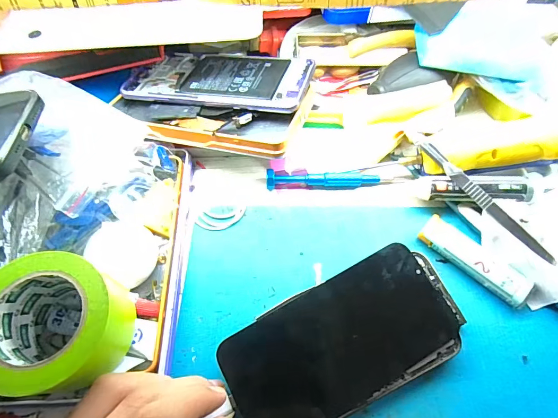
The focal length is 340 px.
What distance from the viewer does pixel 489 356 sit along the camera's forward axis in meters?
0.22

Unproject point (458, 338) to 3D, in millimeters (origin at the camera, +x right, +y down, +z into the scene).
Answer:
(111, 81, 214)

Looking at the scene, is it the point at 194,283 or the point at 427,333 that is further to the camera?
the point at 194,283

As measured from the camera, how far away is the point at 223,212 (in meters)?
0.27

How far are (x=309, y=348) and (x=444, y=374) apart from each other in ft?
0.28

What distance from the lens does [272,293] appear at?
0.24m

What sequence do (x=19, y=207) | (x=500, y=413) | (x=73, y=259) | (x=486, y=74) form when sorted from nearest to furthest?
(x=73, y=259) → (x=500, y=413) → (x=19, y=207) → (x=486, y=74)

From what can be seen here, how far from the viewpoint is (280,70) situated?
0.951 ft

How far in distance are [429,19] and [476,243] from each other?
0.17 metres

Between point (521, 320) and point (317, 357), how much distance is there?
142mm

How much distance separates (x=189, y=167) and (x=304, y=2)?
0.16 metres

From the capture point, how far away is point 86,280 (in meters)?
0.17

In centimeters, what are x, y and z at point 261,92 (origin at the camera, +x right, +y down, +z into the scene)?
(-1.4, -9.2, 27.0)

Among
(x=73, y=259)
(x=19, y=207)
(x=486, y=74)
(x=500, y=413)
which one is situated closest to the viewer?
(x=73, y=259)

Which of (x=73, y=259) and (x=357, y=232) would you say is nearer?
(x=73, y=259)

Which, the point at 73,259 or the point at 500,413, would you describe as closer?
the point at 73,259

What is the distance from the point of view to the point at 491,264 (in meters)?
0.24

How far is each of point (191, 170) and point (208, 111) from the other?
0.163 ft

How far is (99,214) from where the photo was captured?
0.794ft

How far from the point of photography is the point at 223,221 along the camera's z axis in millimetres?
267

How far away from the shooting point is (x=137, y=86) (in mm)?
303

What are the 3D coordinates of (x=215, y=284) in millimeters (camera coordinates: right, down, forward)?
(-45, 53, 243)

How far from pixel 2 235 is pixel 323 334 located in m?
0.21
